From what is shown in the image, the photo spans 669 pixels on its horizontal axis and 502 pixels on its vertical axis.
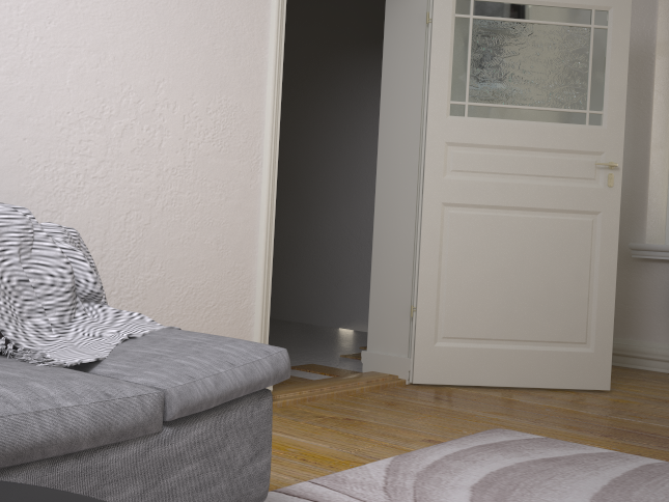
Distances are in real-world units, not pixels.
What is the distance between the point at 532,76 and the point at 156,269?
242 centimetres

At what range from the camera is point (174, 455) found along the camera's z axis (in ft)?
6.80

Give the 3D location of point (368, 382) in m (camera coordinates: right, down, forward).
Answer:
(0.17, 0.67, 4.68)

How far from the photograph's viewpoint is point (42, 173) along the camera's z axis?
3075 millimetres

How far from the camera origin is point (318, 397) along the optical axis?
4.30m

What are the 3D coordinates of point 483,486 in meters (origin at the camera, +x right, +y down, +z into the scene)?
(0.47, 0.75, 2.95)

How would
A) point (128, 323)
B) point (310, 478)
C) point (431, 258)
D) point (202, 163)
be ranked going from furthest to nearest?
point (431, 258)
point (202, 163)
point (310, 478)
point (128, 323)

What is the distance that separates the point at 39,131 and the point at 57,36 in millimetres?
330

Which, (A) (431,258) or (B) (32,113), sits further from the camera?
(A) (431,258)

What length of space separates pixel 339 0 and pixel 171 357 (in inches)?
227

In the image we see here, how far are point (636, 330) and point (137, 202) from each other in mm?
3779

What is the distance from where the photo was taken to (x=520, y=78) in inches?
191

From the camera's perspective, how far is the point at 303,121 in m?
7.75

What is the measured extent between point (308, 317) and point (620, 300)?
2.67 meters

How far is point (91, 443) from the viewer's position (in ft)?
6.17

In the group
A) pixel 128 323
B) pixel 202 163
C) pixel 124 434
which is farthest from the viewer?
pixel 202 163

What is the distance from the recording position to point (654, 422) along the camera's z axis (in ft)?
13.8

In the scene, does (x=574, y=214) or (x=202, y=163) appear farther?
(x=574, y=214)

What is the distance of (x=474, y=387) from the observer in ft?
16.1

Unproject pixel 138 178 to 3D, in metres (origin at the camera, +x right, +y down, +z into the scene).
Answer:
(-0.73, -0.27, 3.40)

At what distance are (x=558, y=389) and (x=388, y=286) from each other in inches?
42.2

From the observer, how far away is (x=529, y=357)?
4.89 m

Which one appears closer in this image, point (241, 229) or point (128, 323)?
point (128, 323)
